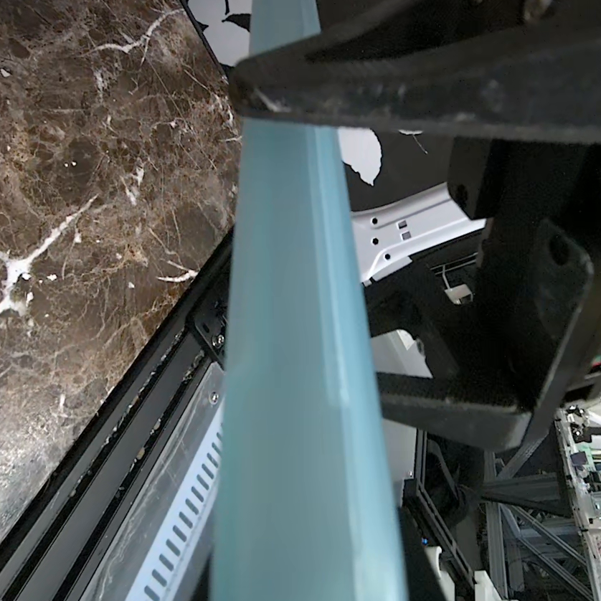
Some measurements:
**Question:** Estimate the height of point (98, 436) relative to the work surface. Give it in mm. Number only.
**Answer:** 0

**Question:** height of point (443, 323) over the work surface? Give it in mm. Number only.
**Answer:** 295

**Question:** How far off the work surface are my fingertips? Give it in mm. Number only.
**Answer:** 279

